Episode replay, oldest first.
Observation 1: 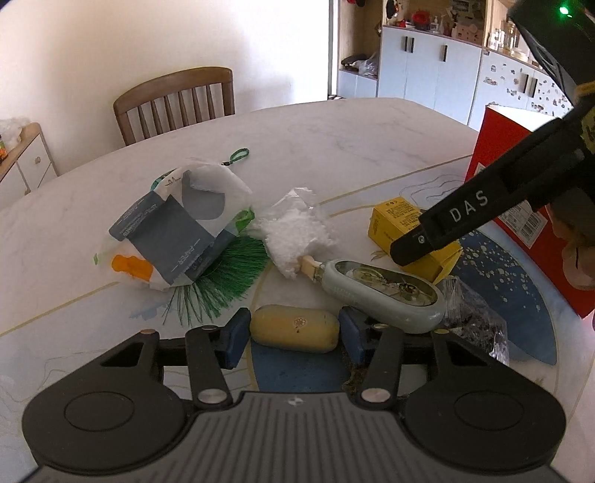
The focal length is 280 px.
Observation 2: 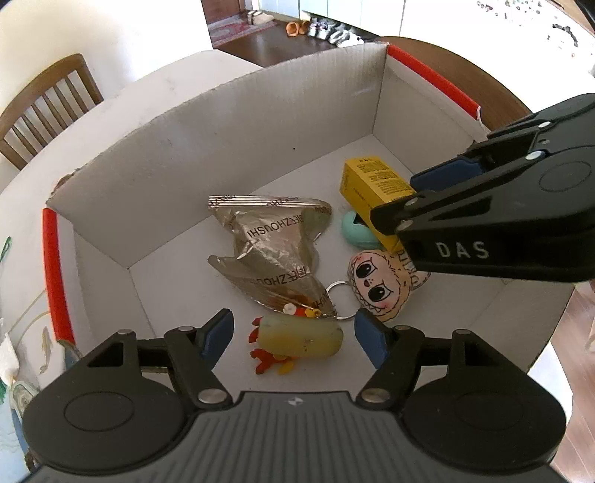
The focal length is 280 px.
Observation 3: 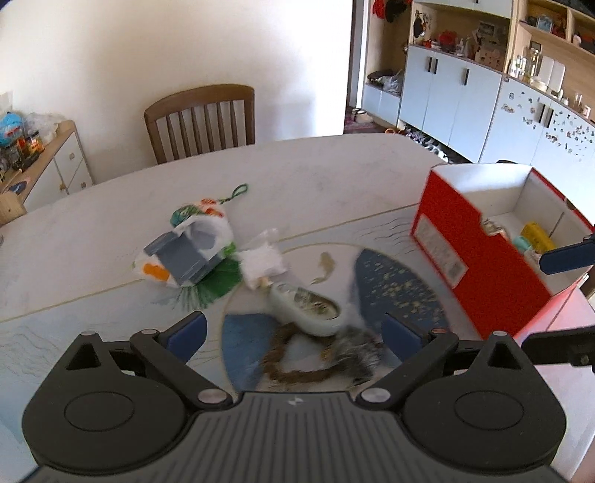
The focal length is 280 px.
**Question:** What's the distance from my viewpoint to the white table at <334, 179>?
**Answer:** 18.7 inches

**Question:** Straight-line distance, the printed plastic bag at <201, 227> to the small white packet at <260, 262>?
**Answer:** 3.0 inches

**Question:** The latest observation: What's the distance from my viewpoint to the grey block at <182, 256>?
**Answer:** 11.2 inches

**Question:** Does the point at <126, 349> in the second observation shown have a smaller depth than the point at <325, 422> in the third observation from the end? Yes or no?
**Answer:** No

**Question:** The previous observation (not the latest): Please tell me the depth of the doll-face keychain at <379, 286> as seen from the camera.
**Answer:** 6.9 inches

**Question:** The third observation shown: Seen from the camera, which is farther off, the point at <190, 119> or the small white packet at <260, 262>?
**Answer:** The point at <190, 119>

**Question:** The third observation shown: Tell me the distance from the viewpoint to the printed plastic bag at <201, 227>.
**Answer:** 10.7 inches

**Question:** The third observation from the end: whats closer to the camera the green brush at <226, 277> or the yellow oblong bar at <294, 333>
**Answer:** The yellow oblong bar

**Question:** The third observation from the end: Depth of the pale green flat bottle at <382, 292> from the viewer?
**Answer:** 6.1 inches

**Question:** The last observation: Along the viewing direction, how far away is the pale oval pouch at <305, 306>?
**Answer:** 10.3 inches

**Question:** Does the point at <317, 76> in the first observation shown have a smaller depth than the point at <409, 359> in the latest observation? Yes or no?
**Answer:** No

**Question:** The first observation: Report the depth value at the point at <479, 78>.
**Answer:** 54.4 inches

